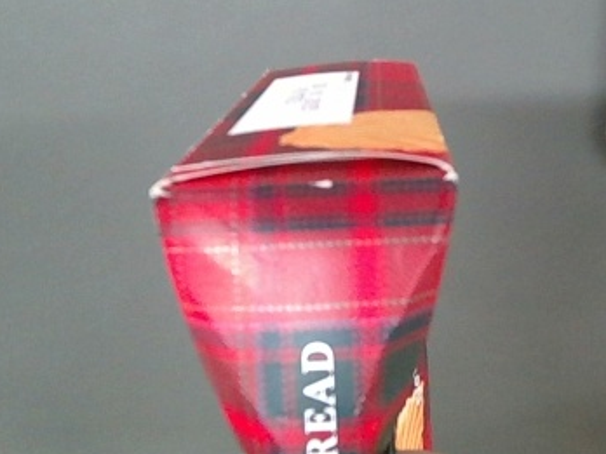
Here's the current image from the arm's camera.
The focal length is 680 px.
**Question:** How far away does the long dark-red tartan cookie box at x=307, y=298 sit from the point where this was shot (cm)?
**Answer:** 9.3 centimetres.

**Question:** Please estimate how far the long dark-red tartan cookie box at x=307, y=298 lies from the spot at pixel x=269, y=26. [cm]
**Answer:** 34.4 centimetres.

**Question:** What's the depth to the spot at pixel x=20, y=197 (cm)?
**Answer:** 47.2 centimetres.

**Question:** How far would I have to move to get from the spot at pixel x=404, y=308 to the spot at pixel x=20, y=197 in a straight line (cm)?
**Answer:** 42.9 centimetres.

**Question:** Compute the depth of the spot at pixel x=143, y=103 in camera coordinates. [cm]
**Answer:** 43.7 centimetres.

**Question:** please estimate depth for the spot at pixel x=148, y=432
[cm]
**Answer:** 52.8 centimetres.

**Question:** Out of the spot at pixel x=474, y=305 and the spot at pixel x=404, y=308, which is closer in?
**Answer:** The spot at pixel x=404, y=308.

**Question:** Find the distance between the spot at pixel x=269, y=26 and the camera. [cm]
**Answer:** 41.0 centimetres.

